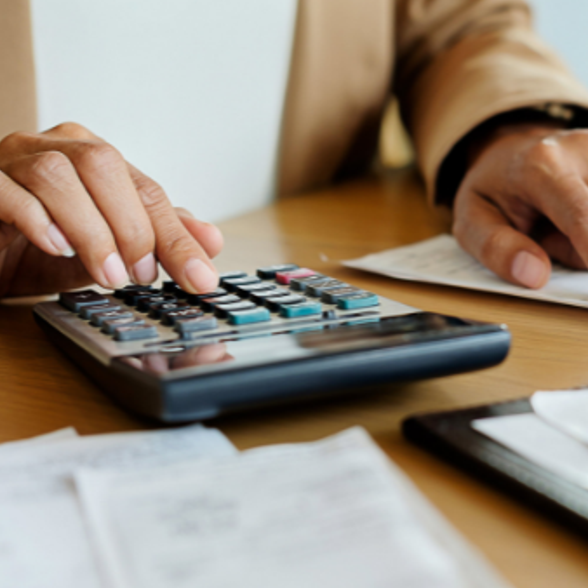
How far off is the sleeve cuff at (514,117) from the calculator keypad at (220,303)? Give it in millimeters. Tell me briefly.
approx 344 mm
The calculator display screen — real length? Give it in millimeters. Tell me briefly.
127 mm, roughly.
the calculator at (256,341) vs the sleeve cuff at (514,117), which is further away
Answer in a sentence.
The sleeve cuff, it's more distant.
For the log: distance between the calculator at (256,341) and the calculator display screen at (300,345)? Give it in millimeters. Tell me briefly.
About 18 mm, straight-line.
